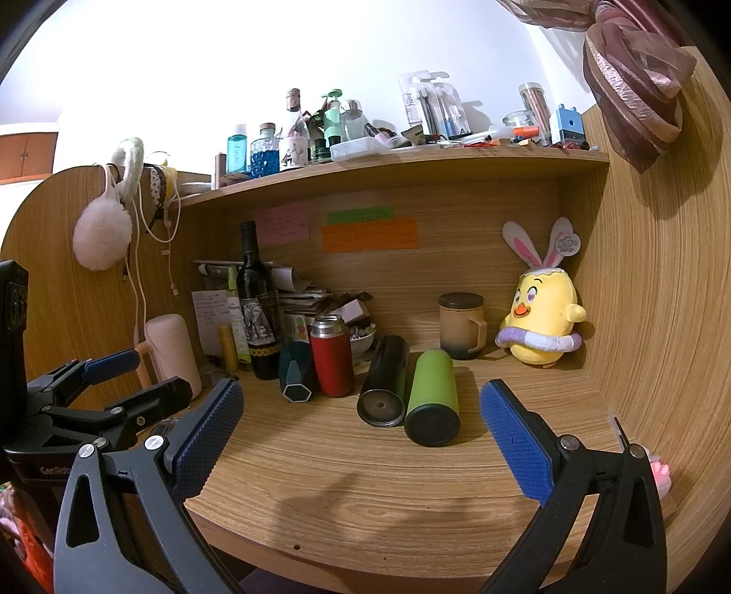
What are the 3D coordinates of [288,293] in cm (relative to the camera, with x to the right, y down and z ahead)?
(-14.6, -2.0, 56.7)

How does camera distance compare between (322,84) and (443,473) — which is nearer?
(443,473)

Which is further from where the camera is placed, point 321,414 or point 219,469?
point 321,414

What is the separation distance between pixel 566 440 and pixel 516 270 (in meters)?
0.546

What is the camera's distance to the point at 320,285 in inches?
25.47

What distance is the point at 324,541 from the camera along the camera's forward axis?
186 mm

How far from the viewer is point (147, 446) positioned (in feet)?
0.198

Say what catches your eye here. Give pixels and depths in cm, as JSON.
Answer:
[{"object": "lidded beige ceramic mug", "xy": [460, 331], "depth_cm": 49.8}]

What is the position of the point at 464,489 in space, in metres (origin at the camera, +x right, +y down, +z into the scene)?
(0.108, 0.192, 0.231)

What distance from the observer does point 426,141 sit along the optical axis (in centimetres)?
32.8

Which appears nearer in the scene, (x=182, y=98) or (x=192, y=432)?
(x=192, y=432)

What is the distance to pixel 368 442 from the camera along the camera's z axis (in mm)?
328

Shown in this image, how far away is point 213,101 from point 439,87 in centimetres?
63.7

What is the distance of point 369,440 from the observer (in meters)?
0.334

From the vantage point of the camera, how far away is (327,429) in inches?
14.26

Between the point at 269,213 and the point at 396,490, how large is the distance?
0.620 metres

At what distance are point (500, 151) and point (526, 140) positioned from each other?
0.051m

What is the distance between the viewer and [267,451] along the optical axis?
0.315 meters
